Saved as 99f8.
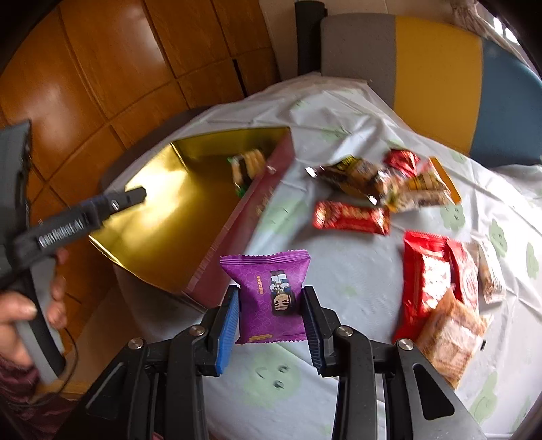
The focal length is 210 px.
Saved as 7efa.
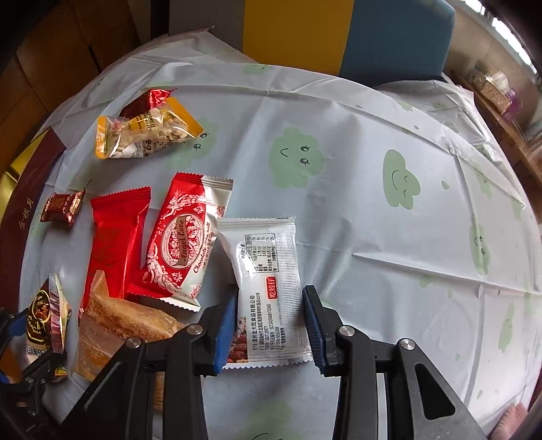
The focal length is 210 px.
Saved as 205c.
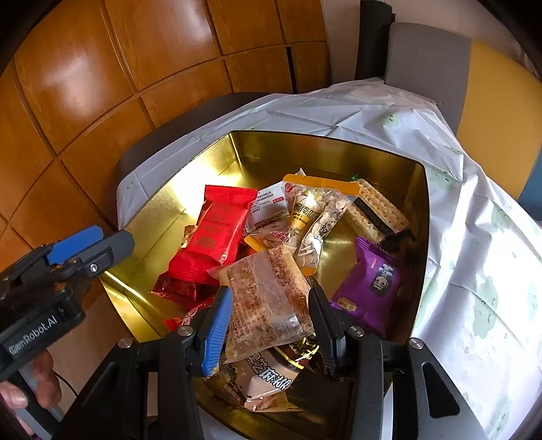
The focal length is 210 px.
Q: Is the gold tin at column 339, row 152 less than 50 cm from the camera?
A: Yes.
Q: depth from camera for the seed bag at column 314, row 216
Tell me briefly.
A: The camera is 17.7 cm from the seed bag at column 314, row 216.
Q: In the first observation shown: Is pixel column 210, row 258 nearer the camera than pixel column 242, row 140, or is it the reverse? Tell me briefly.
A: The closer one is pixel column 210, row 258.
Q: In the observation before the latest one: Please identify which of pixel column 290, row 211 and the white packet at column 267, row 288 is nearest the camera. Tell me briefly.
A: the white packet at column 267, row 288
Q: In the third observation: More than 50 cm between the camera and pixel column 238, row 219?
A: No.
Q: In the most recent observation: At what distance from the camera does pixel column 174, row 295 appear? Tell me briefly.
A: It's 16.8 cm away.
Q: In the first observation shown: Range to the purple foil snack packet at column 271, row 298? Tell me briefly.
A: Close to 11.2 cm.
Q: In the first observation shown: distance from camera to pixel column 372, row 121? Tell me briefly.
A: Looks like 33.2 cm.
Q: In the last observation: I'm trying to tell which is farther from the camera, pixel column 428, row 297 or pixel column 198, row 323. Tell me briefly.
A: I'd go with pixel column 428, row 297.
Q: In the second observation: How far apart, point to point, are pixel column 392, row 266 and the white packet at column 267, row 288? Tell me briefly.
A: That's roughly 8.9 cm.
